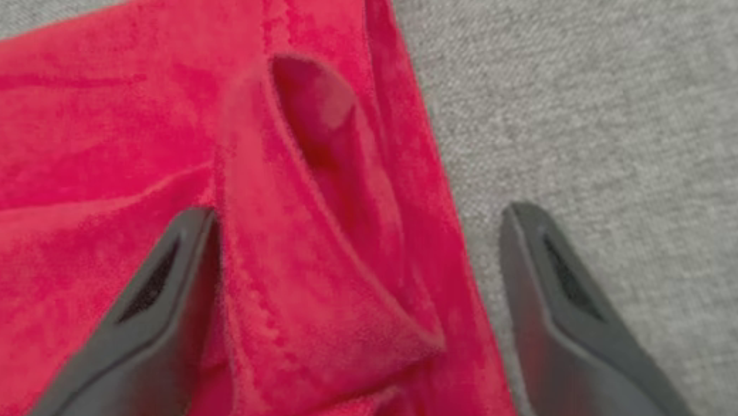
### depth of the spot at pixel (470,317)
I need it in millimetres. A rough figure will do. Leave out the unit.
95

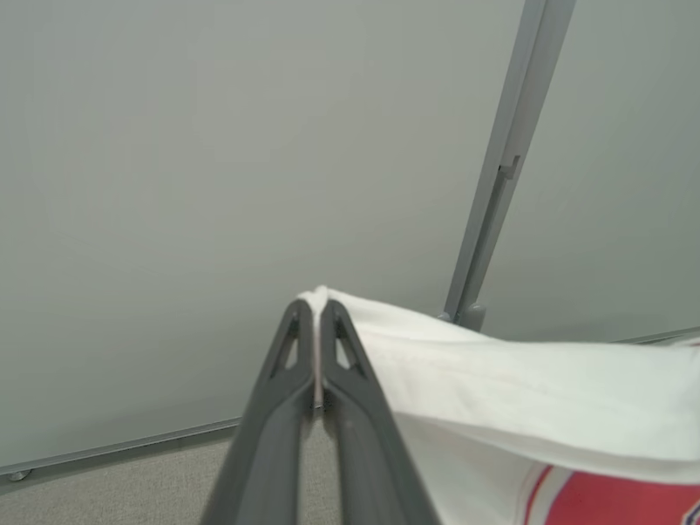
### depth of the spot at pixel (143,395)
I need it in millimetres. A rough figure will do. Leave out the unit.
452

